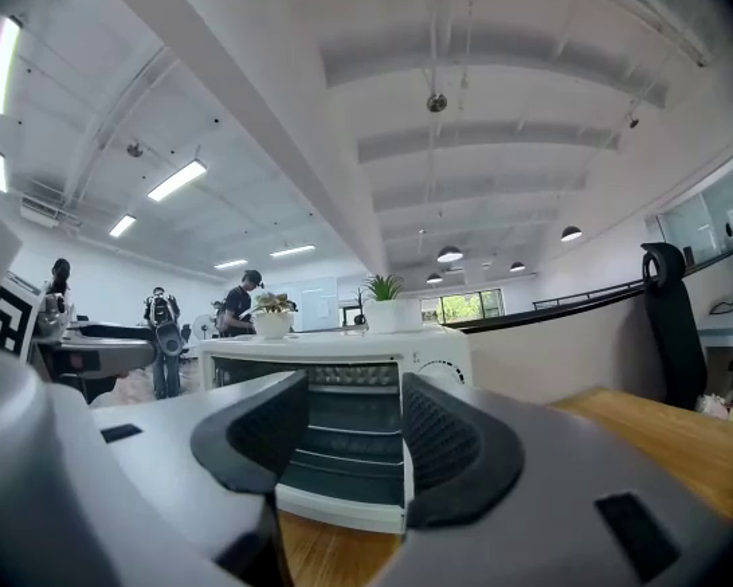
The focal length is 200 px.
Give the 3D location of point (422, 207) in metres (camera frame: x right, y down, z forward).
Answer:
(1.204, -1.816, 4.007)

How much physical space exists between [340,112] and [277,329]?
286.3 cm

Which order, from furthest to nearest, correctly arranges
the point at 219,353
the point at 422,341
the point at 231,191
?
the point at 231,191 > the point at 219,353 > the point at 422,341

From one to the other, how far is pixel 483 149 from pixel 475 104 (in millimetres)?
901

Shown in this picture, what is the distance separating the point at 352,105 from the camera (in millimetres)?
1879

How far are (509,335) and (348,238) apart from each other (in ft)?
7.49

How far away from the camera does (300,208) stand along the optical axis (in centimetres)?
386.8

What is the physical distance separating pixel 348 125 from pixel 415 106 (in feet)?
3.04

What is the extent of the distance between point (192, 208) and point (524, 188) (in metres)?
7.07

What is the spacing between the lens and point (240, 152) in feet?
7.31

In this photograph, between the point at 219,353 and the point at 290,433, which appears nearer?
the point at 290,433

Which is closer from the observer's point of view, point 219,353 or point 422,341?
point 422,341

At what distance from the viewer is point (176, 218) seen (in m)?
3.16

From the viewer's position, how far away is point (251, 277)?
201.7cm

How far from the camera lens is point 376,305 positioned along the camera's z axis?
0.28 meters

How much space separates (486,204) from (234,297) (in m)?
5.06

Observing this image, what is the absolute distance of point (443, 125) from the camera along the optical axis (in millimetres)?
2254

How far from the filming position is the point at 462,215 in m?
4.37

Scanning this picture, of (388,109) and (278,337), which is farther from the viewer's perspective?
(388,109)

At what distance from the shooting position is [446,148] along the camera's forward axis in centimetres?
260.0

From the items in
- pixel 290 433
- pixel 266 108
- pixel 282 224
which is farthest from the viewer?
pixel 282 224

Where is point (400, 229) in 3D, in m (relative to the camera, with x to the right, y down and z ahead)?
(0.860, -1.591, 4.818)

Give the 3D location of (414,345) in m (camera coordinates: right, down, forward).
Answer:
(0.049, 0.054, 0.205)
